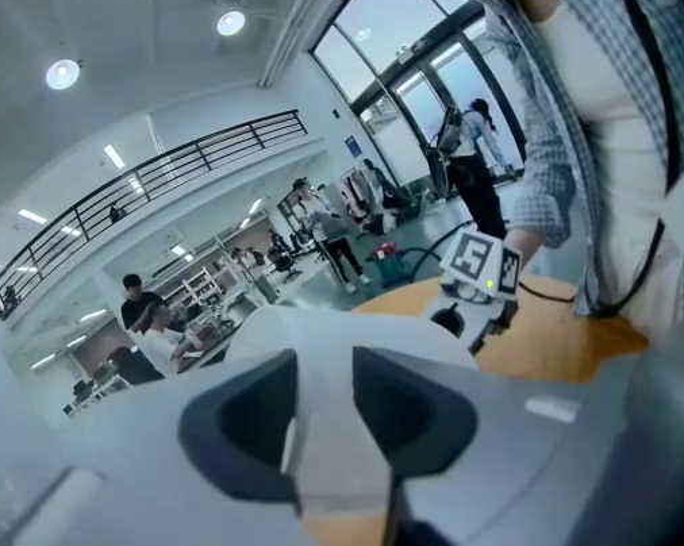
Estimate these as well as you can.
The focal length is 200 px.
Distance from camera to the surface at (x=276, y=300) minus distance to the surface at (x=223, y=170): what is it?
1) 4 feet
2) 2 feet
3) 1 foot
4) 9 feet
1) 4 feet
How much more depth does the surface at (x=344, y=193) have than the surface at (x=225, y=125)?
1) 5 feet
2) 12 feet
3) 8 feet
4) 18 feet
1) 5 feet
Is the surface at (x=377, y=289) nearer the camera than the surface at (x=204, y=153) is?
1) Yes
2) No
1) Yes
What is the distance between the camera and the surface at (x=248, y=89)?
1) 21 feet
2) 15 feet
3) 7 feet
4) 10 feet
4) 10 feet
